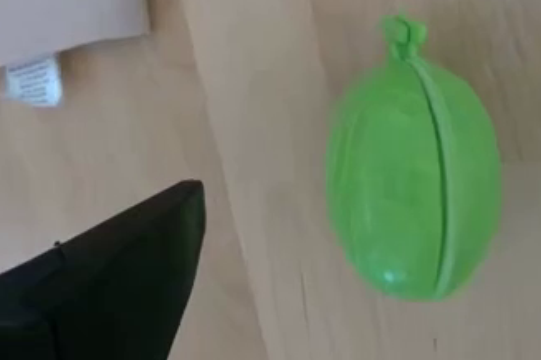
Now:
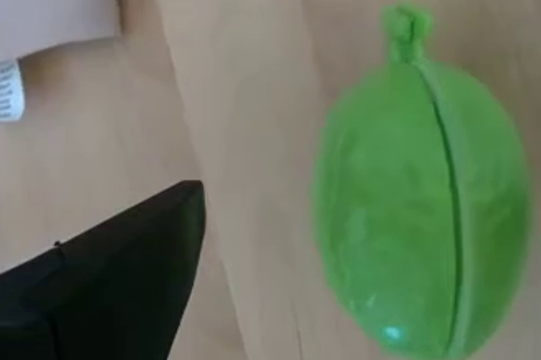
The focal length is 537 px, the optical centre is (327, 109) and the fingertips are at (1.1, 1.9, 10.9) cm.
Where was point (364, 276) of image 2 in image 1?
[369, 234]
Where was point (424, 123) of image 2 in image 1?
[419, 114]
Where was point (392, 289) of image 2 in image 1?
[391, 245]
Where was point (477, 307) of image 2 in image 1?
[458, 257]
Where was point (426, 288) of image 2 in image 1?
[418, 244]
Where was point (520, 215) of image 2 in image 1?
[494, 184]
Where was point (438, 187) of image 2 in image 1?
[430, 165]
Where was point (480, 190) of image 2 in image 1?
[462, 165]
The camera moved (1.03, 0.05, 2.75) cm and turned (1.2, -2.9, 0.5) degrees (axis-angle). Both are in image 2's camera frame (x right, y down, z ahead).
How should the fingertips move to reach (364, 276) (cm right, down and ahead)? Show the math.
Match in image 1: (369, 234)
Lens distortion: small
Without the rotation = (369, 234) rotated by (-1.2, 2.9, -0.5) degrees = (398, 246)
Parallax in x = 398 − 364 = 34 px
Pixels from centre = 398 − 327 = 71 px
Depth = (focal length × move right − pixels from centre × move ahead) / parallax = (537 × 1.03 − 71 × 2.75) / 34 = (553.11 − 195.25) / 34 = 357.86 / 34 = 10.5 cm
Right of the camera = (x − centre x) × depth / focal length = (364 − 327) × 10.5 / 537 = 0.7 cm
Down from the camera = (y − centre y) × depth / focal length = (276 − 109) × 10.5 / 537 = 3.3 cm
From the fingertips = (right, down, depth) − fingertips = (0.7, 3.3, 10.5) − (1.1, 1.9, 10.9) = (-0.4, 1.4, -0.4) cm
Between the fingers? maybe
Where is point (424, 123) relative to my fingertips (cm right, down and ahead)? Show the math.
Match in image 1: (419, 114)
Lens distortion: small
Without the rotation = (419, 114) rotated by (-1.2, 2.9, -0.5) degrees = (447, 124)
Parallax in x = 447 − 424 = 23 px
Pixels from centre = 447 − 327 = 120 px
Depth = (focal length × move right − pixels from centre × move ahead) / parallax = (537 × 1.03 − 120 × 2.75) / 23 = (553.11 − 330) / 23 = 223.11 / 23 = 9.7 cm
Right of the camera = (x − centre x) × depth / focal length = (424 − 327) × 9.7 / 537 = 1.8 cm
Down from the camera = (y − centre y) × depth / focal length = (123 − 109) × 9.7 / 537 = 0.3 cm
From the fingertips = (right, down, depth) − fingertips = (1.8, 0.3, 9.7) − (1.1, 1.9, 10.9) = (0.7, -1.6, -1.2) cm
Between the fingers? no
